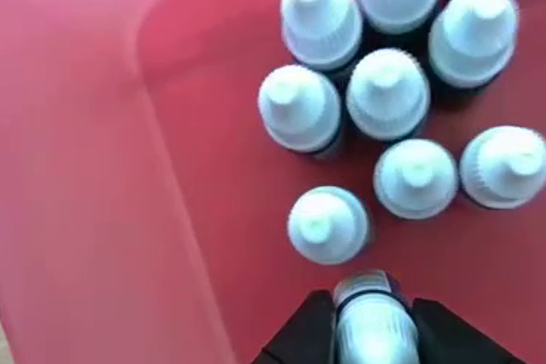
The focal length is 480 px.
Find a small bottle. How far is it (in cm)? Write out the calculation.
Location: (509, 154)
Edges: (506, 126), (506, 207)
Size in the image = 207 − 126 = 81 px
Actual size ≈ 1.7 cm
Distance from the camera = focal length × actual size / size in the image = 480 × 1.7 / 81 = 10.1 cm
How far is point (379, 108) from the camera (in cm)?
10.1
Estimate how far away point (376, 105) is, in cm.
10.1
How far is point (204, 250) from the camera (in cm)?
14.8
